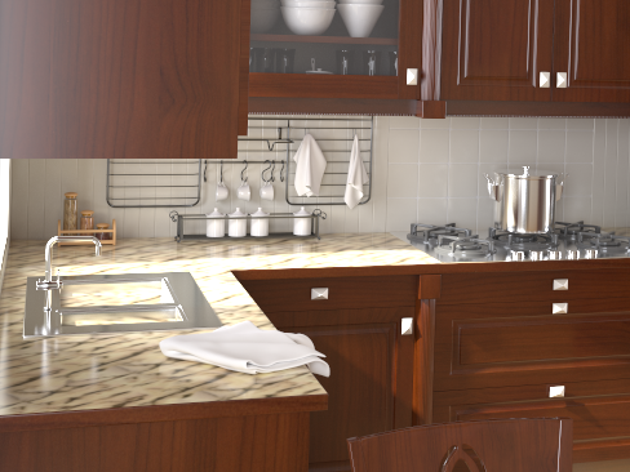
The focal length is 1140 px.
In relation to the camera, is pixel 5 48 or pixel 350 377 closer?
pixel 5 48

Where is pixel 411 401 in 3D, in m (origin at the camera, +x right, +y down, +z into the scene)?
(0.30, 0.51, 3.63)

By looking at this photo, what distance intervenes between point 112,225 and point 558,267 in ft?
4.73

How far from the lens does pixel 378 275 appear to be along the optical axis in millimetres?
3491

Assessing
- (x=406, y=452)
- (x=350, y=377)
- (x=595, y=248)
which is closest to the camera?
(x=406, y=452)

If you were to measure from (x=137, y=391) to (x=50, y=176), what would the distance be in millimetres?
1765

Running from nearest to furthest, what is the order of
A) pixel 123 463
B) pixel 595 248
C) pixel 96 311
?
1. pixel 123 463
2. pixel 96 311
3. pixel 595 248

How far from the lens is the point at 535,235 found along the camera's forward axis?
13.2ft

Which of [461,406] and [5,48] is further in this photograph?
[461,406]

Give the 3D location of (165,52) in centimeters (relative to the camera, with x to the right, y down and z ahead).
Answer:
(-27, -33, 207)

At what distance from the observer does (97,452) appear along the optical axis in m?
2.14

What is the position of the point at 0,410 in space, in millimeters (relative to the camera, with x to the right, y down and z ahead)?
(-546, 299, 2113)

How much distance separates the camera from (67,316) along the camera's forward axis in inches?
112

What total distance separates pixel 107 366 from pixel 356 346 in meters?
1.29

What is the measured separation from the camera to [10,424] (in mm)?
2094

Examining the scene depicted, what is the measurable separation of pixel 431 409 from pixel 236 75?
5.94ft

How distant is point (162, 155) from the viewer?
2100 mm

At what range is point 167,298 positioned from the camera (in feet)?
10.2

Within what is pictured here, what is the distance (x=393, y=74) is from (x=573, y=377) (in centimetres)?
115

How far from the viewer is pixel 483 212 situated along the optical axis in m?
4.20

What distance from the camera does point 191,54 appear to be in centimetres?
208

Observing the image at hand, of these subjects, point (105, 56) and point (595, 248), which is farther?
point (595, 248)

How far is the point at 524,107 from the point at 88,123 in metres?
1.98
